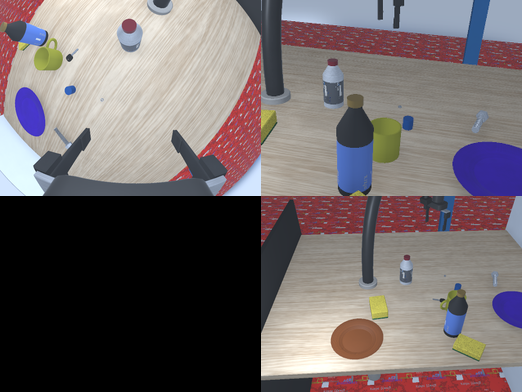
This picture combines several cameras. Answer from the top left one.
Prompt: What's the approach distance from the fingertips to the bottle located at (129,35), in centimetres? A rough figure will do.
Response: 11 centimetres

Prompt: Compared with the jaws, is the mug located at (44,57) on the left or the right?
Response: Left

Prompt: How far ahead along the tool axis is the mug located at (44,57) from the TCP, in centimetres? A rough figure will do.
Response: 21 centimetres

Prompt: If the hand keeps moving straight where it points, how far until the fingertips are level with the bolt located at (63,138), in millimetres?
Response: 226 millimetres

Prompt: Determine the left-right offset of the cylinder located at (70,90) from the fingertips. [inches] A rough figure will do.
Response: Left 8 inches

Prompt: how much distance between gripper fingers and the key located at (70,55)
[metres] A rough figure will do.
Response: 0.35 metres

